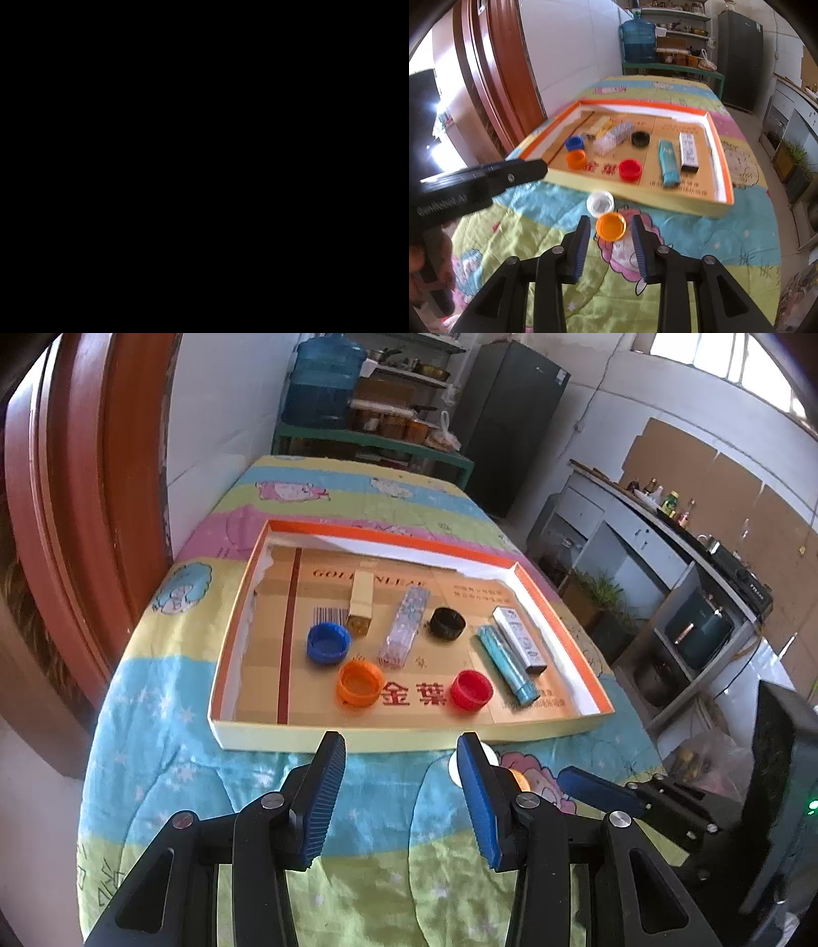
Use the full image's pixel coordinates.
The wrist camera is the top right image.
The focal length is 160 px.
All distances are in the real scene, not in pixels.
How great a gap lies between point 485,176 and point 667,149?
0.22 meters

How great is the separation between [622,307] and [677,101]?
0.47 m

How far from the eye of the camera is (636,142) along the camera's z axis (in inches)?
9.50

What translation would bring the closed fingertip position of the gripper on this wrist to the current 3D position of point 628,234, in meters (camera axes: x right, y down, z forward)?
(0.016, 0.021, 0.028)

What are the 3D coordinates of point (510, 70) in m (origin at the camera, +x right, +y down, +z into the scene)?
(-0.224, -0.238, 0.230)

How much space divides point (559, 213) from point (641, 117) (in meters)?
0.25

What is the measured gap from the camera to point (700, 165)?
207 millimetres

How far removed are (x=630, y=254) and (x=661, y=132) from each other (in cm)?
21.7

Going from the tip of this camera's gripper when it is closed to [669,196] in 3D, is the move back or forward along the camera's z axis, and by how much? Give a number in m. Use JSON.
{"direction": "forward", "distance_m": 0.021}

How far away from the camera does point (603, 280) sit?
5.01 inches

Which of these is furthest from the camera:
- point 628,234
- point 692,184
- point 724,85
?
point 724,85

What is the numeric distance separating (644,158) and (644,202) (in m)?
0.08

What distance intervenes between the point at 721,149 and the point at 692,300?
19.7cm

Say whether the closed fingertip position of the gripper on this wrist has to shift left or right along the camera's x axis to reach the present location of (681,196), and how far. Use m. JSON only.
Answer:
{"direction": "right", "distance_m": 0.067}

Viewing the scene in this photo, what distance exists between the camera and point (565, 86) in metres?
0.43

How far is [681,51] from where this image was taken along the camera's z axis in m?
0.81

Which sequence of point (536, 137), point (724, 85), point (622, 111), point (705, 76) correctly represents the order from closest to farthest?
1. point (536, 137)
2. point (622, 111)
3. point (724, 85)
4. point (705, 76)

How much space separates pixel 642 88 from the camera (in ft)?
1.54

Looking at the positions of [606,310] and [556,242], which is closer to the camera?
[606,310]

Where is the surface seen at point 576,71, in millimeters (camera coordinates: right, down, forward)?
(-129, -394, 468)

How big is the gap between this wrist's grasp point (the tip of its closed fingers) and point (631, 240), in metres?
0.04

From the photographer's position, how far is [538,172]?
0.12m

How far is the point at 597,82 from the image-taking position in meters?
0.64

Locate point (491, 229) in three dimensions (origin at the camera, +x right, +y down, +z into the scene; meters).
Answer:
(-0.176, 0.074, 0.170)

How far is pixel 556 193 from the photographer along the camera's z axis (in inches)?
7.95

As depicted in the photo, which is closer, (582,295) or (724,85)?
(582,295)
